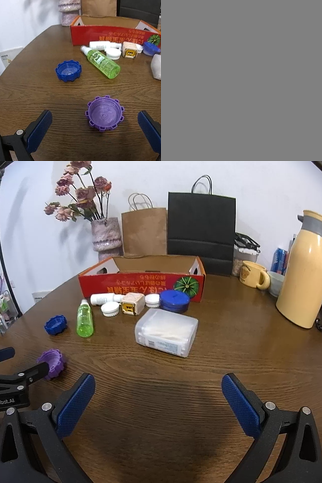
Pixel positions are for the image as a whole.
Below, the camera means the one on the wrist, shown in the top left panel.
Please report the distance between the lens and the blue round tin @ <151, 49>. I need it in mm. Around 261 millimetres.
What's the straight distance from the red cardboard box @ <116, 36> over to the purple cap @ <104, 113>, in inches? Just about 9.7 inches.
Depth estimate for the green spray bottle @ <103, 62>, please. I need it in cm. Around 20.2 centimetres.
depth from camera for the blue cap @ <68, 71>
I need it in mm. It's roughly 211 millimetres from the lens.
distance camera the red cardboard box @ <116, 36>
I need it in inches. It's about 11.5 inches away.
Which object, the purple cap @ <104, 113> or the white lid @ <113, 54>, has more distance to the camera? The farther one is the white lid.
